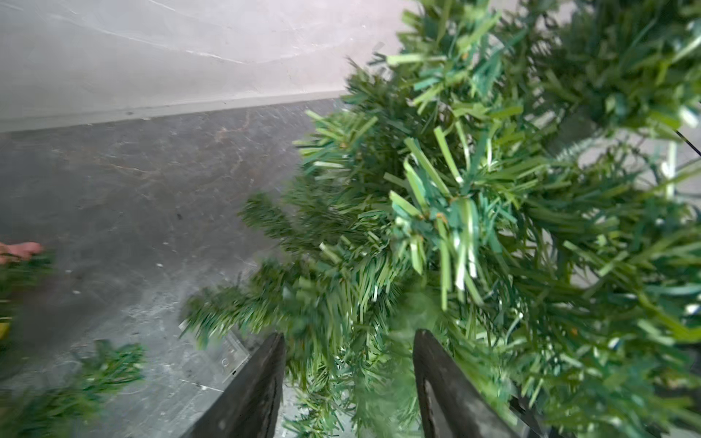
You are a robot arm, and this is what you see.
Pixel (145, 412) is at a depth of 24.0 centimetres.
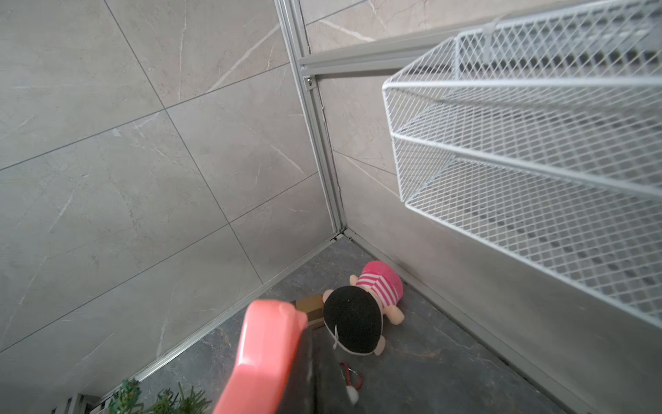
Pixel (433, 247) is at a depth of 42.4 centimetres.
